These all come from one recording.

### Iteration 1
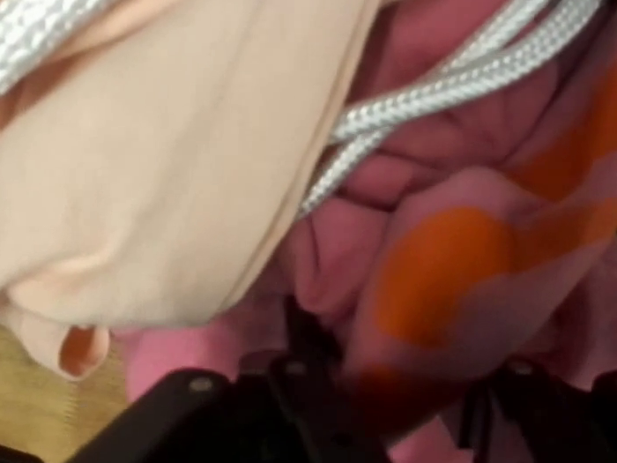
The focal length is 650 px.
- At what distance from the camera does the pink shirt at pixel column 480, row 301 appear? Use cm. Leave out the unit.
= 12.4

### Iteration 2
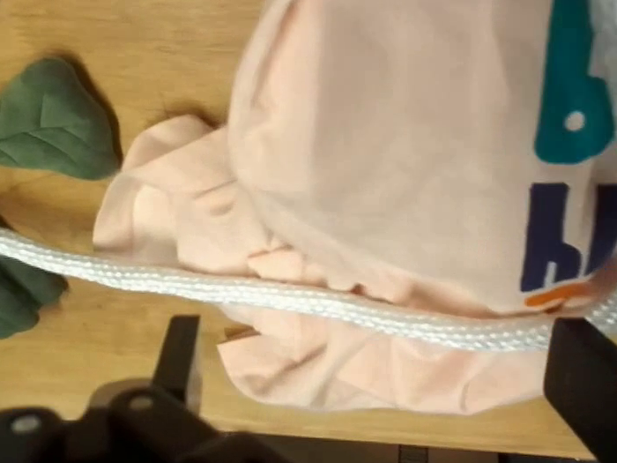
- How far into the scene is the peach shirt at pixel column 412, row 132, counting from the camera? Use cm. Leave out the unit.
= 21.0
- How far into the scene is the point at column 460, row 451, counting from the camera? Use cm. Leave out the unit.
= 41.1
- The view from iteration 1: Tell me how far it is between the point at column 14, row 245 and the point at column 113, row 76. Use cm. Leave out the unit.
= 4.2

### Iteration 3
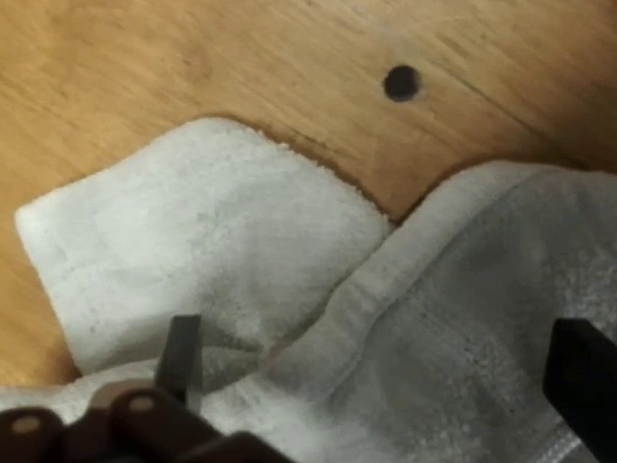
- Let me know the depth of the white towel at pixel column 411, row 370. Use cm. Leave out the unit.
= 16.9
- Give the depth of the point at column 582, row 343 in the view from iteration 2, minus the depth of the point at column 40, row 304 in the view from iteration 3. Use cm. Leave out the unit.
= -5.1
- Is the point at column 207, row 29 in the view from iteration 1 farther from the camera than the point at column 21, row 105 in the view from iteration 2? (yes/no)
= no

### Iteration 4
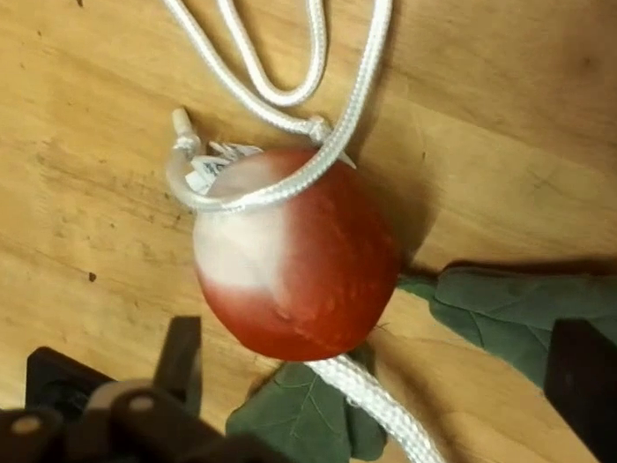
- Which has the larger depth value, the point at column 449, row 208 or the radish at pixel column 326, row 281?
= point at column 449, row 208
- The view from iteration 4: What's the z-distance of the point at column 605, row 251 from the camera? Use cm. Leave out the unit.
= 25.3
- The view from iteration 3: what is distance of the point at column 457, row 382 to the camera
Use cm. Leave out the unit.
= 16.9
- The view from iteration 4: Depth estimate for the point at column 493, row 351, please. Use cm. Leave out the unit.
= 27.2
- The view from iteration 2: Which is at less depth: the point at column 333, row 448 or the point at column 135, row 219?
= point at column 135, row 219
